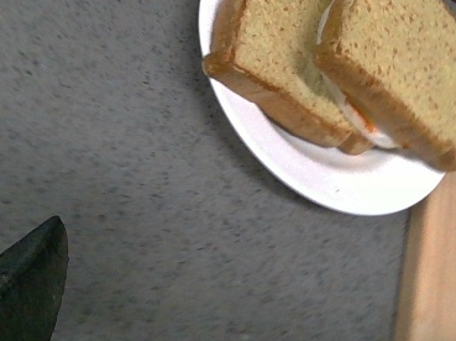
The remaining forward travel before the fingers are even with the plate at pixel (375,183) is 0.172 m.
Horizontally, the plate at pixel (375,183) is offset from the gripper to the right.
